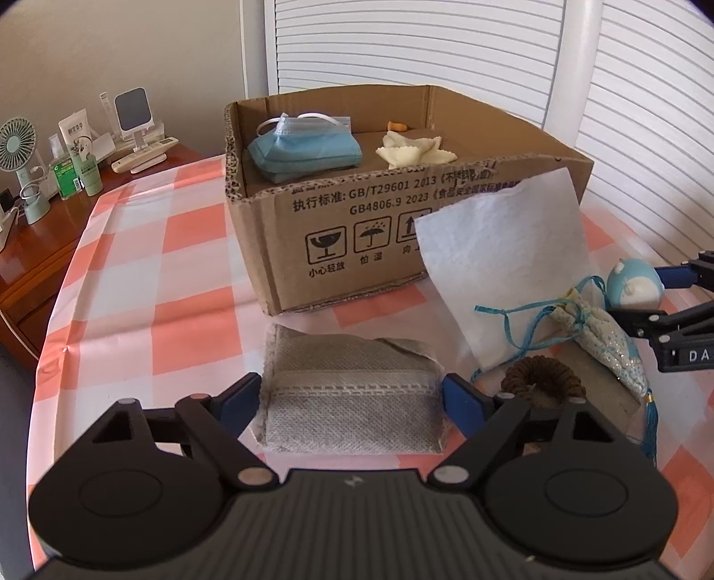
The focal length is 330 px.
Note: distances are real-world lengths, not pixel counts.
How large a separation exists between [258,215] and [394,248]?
7.7 centimetres

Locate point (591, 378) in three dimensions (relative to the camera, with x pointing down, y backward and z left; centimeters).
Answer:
(4.2, -13.9, -12.6)

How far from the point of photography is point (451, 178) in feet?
0.516

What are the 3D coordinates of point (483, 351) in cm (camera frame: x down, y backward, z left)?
(2.6, -15.9, -6.7)

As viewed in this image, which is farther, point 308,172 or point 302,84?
point 302,84

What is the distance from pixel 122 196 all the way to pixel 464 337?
14.41 inches

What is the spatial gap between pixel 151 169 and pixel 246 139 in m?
0.296

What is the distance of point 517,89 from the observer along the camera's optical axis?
0.385 m

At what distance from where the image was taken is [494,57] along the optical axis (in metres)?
0.376

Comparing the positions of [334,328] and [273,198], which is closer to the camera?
[273,198]

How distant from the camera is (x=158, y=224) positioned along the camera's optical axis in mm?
255

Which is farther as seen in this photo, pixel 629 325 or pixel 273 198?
pixel 629 325

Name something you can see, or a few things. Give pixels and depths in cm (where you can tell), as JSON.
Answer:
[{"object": "side table", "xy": [40, 250]}, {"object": "cream cloth", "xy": [415, 150], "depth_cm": 24.5}, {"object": "folded grey fabric pack", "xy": [353, 393], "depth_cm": 13.3}, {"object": "open cardboard box", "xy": [357, 232], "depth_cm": 16.1}, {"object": "white tissue", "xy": [504, 263], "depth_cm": 18.3}]

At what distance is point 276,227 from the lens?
0.141m

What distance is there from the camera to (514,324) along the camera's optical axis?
6.56 inches

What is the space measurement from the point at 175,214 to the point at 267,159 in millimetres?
103

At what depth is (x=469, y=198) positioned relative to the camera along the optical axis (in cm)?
16.9

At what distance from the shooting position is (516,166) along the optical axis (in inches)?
6.45
